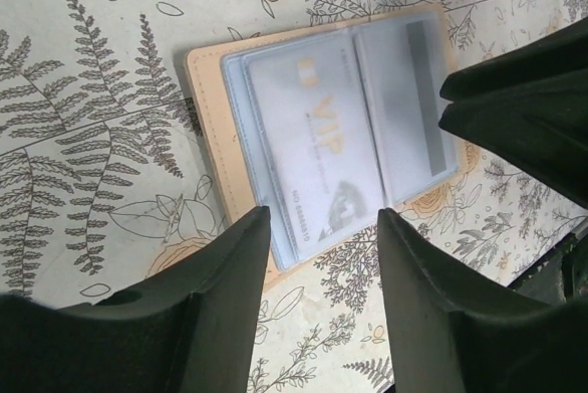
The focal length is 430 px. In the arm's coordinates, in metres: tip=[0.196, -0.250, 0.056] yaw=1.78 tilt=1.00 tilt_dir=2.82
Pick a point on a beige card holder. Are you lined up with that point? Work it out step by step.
Beige card holder: at (202, 61)
Going straight down, the gripper lands at: (261, 199)
Error right in the picture ≈ -0.024 m
Error up in the picture ≈ 0.055 m
Picture right, in the arm's axes = (cos(yaw), sin(yaw)) = (cos(1.78), sin(1.78)) = (-0.208, 0.978)
Picture up, in the arm's axes = (-sin(yaw), cos(yaw)) = (-0.978, -0.208)
Move = error right * picture right + error up * picture up = -0.024 * (-0.208, 0.978) + 0.055 * (-0.978, -0.208) = (-0.049, -0.035) m
Target = tip + move = (0.196, -0.250) + (-0.049, -0.035) = (0.147, -0.285) m
Length of the move = sqrt((-0.049)^2 + (-0.035)^2) = 0.060 m
Lined up (within 0.02 m)? 0.060 >= 0.02, so no
